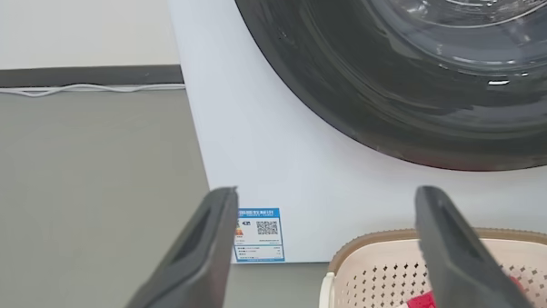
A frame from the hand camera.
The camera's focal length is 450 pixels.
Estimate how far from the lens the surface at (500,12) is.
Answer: Around 41.2 centimetres.
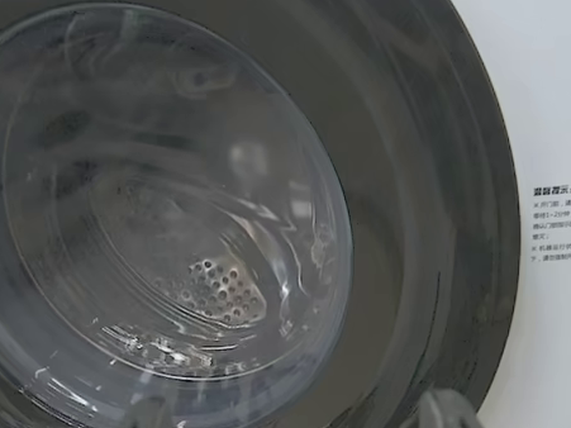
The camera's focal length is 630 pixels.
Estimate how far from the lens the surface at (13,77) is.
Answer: Around 41.5 centimetres.
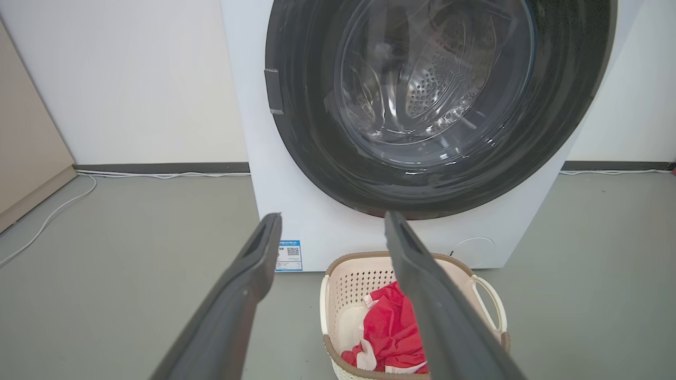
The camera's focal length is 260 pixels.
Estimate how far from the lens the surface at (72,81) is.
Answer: Around 99.8 centimetres.
